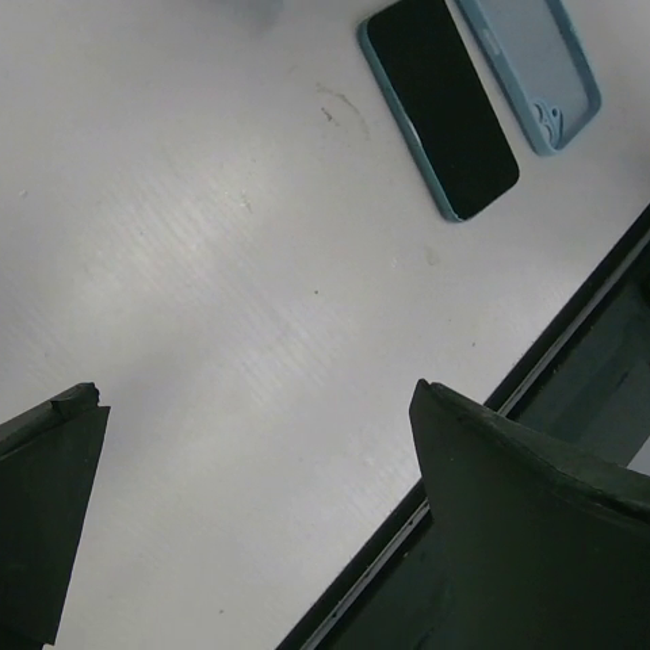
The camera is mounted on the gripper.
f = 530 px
the phone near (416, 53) lateral position vs fingertips:
right: 10 centimetres
distance from fingertips to the light blue case near (530, 44):
39 centimetres
